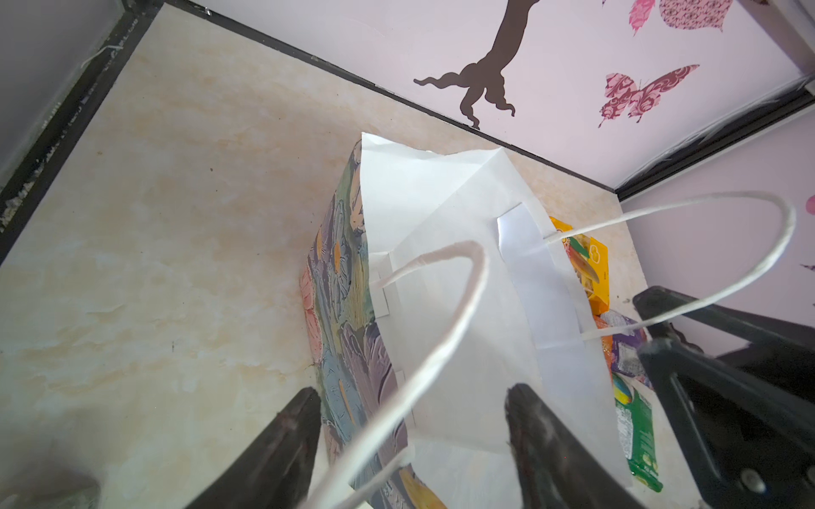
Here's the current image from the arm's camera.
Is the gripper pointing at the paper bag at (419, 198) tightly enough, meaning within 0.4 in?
nope
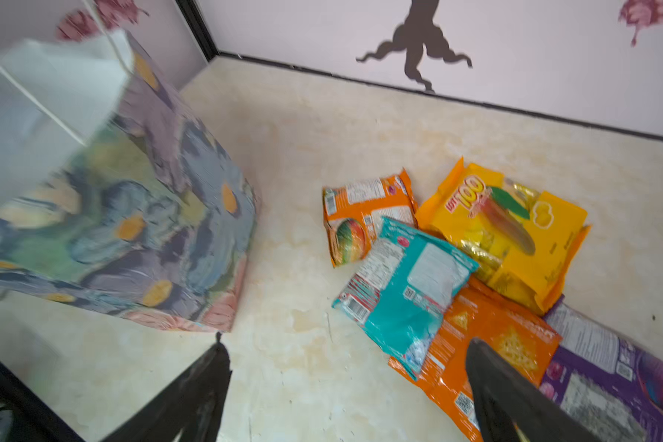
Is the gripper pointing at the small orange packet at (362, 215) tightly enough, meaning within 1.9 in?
nope
